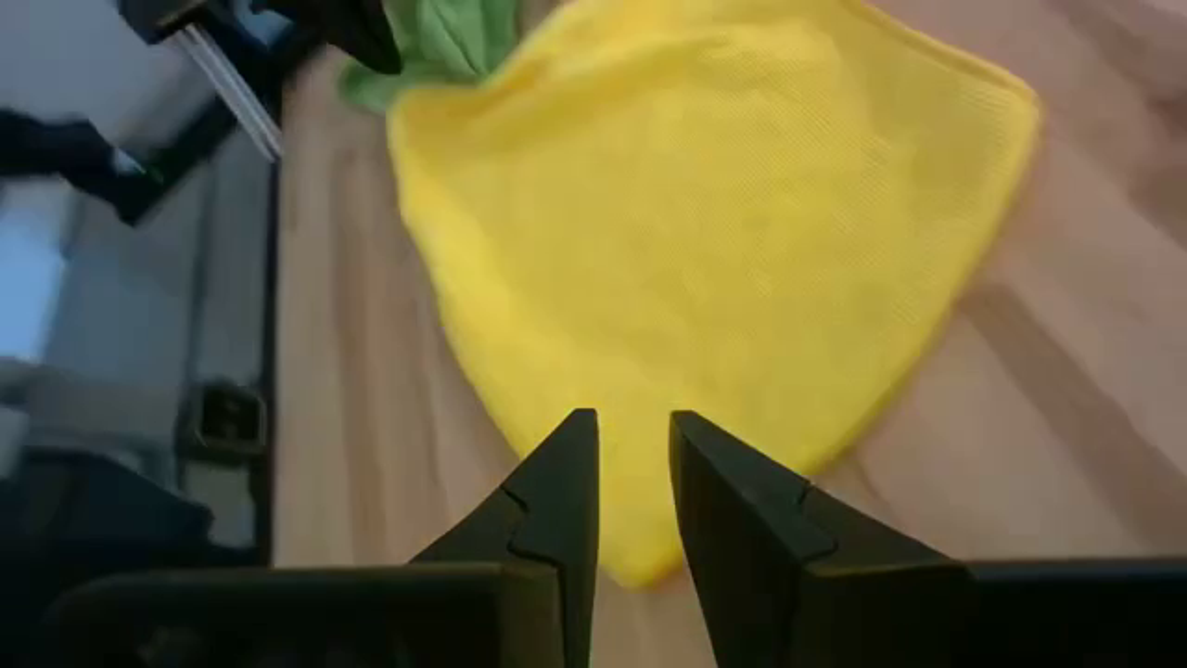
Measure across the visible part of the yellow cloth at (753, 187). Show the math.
Real size ≈ 27.6 cm
Edge pixels: (470, 376), (958, 52)
Size in pixels = sqrt((958 - 470)^2 + (376 - 52)^2) = 586 px
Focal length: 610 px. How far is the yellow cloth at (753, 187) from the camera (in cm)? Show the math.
Depth = focal length * real size / size in pixels = 610 * 27.6 / 586 = 28.7 cm
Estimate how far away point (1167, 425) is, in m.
0.18
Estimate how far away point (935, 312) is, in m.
0.22
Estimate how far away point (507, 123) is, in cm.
39.4
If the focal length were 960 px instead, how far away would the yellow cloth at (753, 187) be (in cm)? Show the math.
Depth = focal length * real size / size in pixels = 960 * 27.6 / 586 = 45.2 cm
